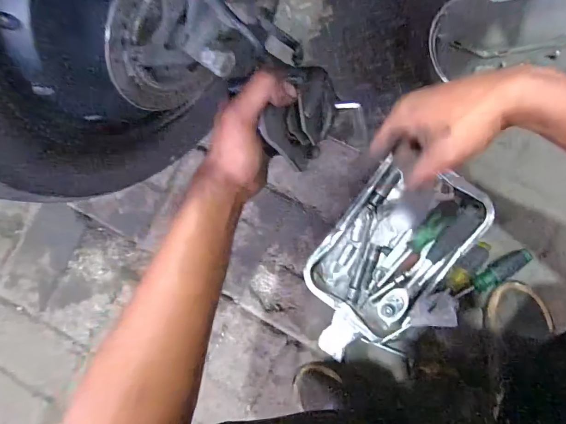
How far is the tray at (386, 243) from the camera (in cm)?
61.3
